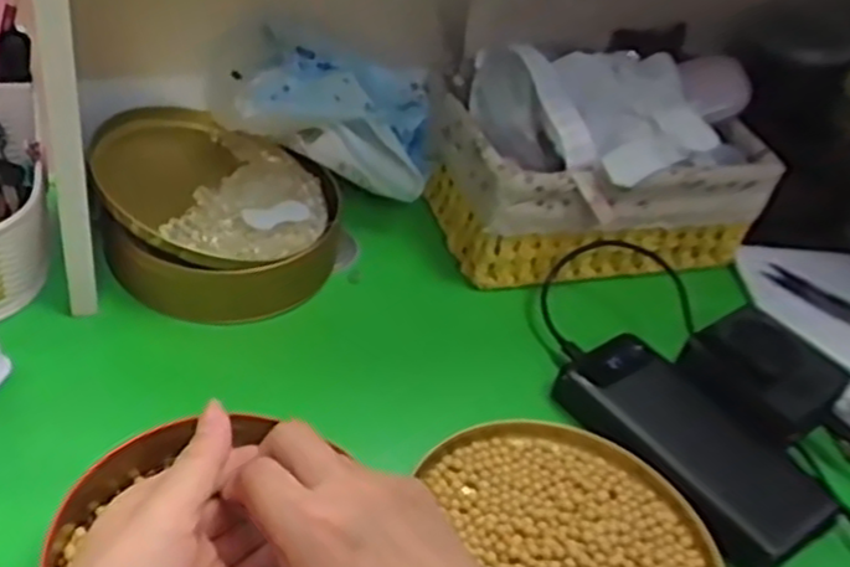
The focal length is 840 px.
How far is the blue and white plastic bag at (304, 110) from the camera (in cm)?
61.2
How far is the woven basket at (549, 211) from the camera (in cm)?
64.1
